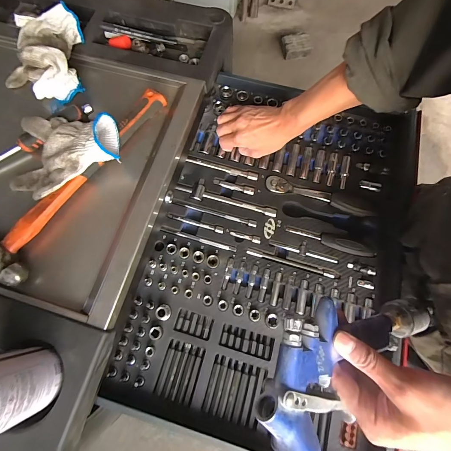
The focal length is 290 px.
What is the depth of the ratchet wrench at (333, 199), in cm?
50.3
